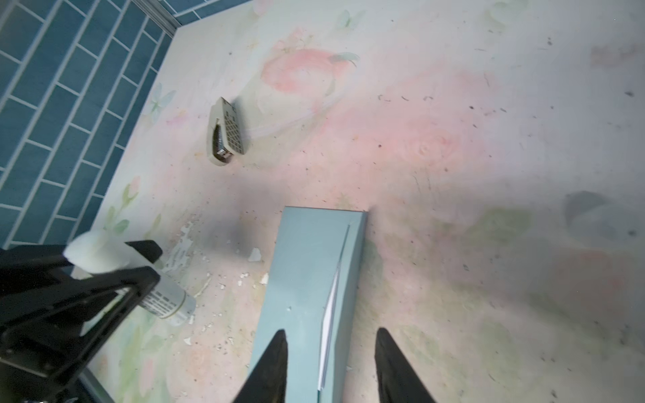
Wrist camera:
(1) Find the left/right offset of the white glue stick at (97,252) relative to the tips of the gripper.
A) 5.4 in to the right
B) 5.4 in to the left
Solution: B
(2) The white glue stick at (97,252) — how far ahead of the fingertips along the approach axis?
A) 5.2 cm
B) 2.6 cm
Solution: A
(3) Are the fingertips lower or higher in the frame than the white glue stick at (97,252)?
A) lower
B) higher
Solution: A
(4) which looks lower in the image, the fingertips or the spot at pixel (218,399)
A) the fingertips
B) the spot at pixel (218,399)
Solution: B
